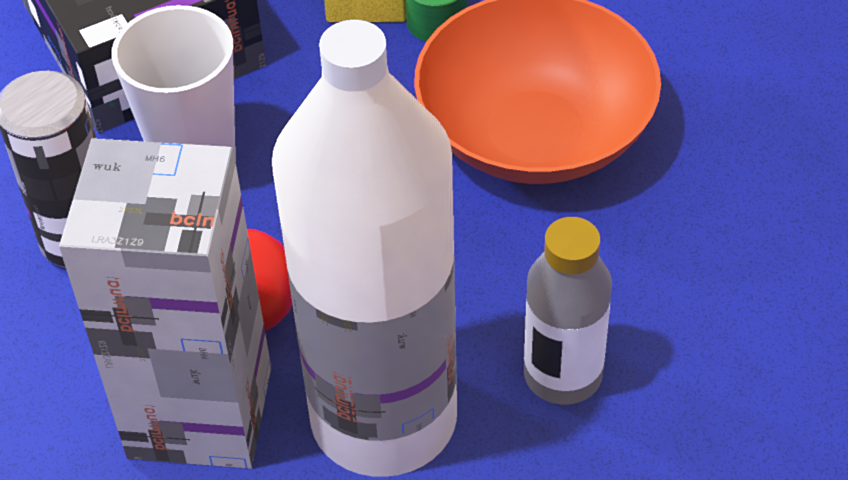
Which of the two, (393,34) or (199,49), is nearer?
(199,49)

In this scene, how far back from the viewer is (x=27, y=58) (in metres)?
1.20

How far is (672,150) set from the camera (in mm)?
1131

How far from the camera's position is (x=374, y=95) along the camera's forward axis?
0.77 m

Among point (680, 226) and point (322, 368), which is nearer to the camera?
point (322, 368)

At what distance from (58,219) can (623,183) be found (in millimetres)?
365

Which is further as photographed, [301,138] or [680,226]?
[680,226]

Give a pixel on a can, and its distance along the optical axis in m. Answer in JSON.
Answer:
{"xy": [46, 149], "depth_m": 0.988}

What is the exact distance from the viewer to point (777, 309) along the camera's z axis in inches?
41.28

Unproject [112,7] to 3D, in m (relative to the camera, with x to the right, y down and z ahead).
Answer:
(-0.206, -0.154, 1.117)

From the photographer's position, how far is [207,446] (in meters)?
0.97

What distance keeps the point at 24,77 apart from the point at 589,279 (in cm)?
35.6

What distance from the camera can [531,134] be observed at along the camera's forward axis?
1138mm

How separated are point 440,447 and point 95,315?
0.23 metres

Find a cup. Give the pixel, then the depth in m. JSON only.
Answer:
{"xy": [176, 62], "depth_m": 1.094}

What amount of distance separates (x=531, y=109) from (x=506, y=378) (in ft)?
0.71

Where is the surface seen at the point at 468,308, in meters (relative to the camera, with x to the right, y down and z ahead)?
(0.028, 0.043, 1.055)

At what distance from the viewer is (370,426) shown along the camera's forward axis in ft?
3.08

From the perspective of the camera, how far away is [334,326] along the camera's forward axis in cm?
87.0
